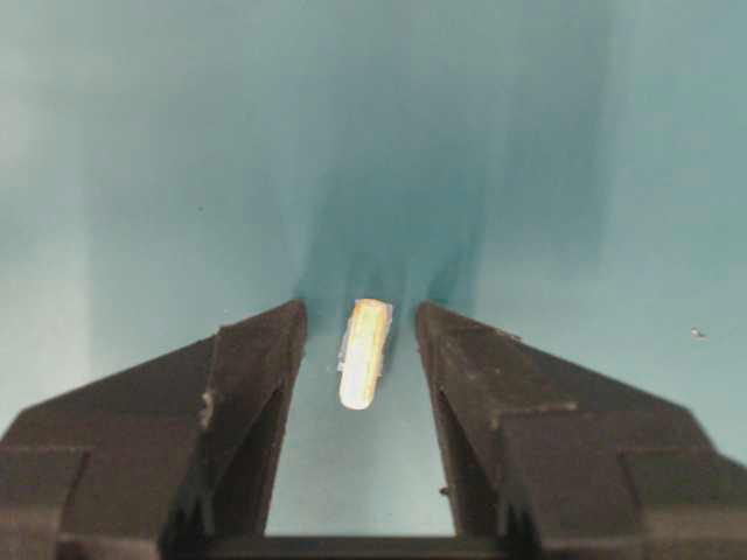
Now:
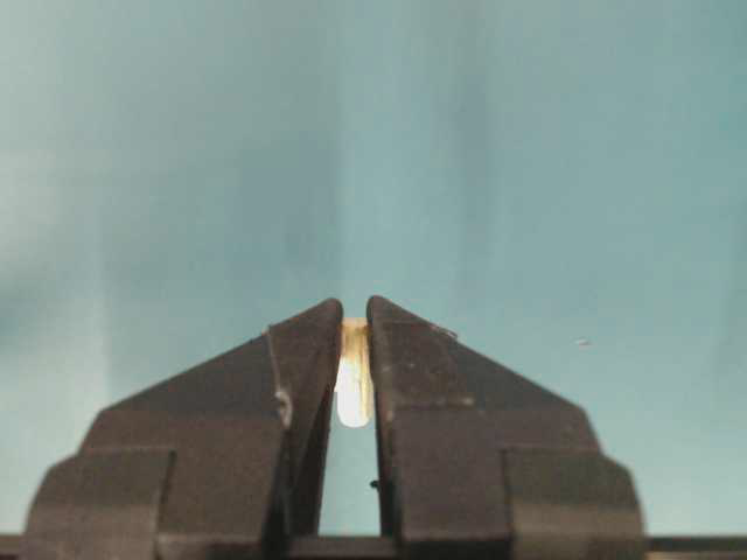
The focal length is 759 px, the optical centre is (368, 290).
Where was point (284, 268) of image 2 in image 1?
[320, 228]
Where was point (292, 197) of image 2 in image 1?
[336, 135]
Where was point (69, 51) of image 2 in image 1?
out of view
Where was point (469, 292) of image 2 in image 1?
[558, 271]
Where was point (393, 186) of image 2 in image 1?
[472, 127]
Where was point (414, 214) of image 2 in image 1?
[496, 166]
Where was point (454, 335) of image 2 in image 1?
[534, 326]
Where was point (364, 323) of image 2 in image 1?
moved
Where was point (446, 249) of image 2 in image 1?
[533, 214]
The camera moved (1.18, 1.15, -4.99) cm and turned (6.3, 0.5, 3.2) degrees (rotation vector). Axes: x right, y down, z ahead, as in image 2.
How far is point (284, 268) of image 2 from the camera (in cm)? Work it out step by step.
In image 1: (320, 228)
Lens distortion: small
Corrected for the turn = (320, 228) rotated by (-6.3, -0.5, -3.2) degrees = (312, 314)
Disparity in y = 314 - 268 = 46 px
Pixels from centre = 314 - 290 = 24 px
Depth = (focal length × move down - pixels from centre × move ahead) / disparity = (759 × 1.15 - 24 × (-4.99)) / 46 = (872.85 - (-119.76)) / 46 = 992.61 / 46 = 21.6 cm
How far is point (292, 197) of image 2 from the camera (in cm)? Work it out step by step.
In image 1: (336, 135)
Lens distortion: small
Corrected for the turn = (336, 135) rotated by (-6.3, -0.5, -3.2) degrees = (324, 222)
Disparity in x = 324 - 292 = 32 px
Pixels from centre = 324 - 368 = -44 px
Depth = (focal length × move right - pixels from centre × move ahead) / disparity = (759 × 1.18 - (-44) × (-4.99)) / 32 = (895.62 - 219.56) / 32 = 676.06 / 32 = 21.1 cm
